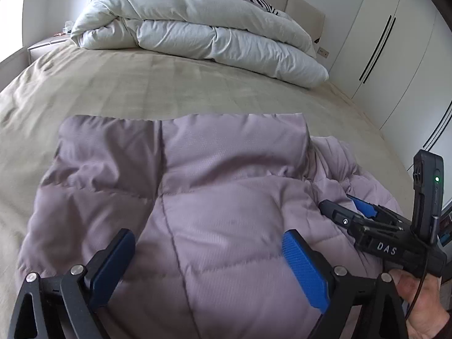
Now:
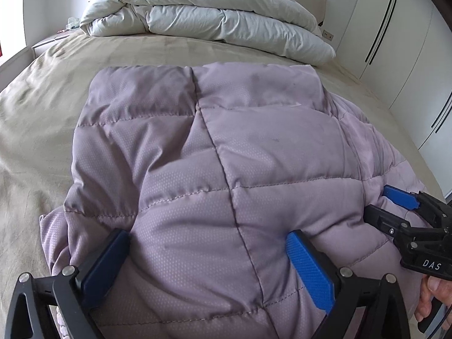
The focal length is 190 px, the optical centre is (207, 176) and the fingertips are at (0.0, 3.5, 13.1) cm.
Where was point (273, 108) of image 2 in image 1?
[238, 184]
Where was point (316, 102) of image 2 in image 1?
[292, 168]
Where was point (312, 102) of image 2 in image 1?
[286, 169]
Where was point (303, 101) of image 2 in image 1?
[276, 169]
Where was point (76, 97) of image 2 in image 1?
[54, 129]
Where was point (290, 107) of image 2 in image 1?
[258, 179]
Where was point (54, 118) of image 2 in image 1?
[32, 152]
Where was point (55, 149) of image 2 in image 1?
[31, 190]
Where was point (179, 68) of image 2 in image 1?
[149, 127]
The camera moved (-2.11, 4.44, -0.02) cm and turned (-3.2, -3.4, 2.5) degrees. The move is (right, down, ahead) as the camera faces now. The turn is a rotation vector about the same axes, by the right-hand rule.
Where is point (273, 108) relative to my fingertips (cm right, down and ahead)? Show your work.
In image 1: (238, 184)
Lens distortion: too large to triangulate
Estimated depth: about 14.5 cm
Right of the camera: about 5.5 cm
Down from the camera: about -5.7 cm
From the fingertips = (right, down, depth) - fingertips = (5.5, -5.7, 14.5) - (0.0, 3.5, 13.1) = (5.5, -9.2, 1.4) cm
Between the fingers? no
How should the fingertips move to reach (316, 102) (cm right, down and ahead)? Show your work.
In image 1: (292, 168)
Lens distortion: too large to triangulate
Estimated depth: about 16.2 cm
Right of the camera: about 11.4 cm
Down from the camera: about -7.7 cm
From the fingertips = (right, down, depth) - fingertips = (11.4, -7.7, 16.2) - (0.0, 3.5, 13.1) = (11.4, -11.2, 3.1) cm
Between the fingers? no
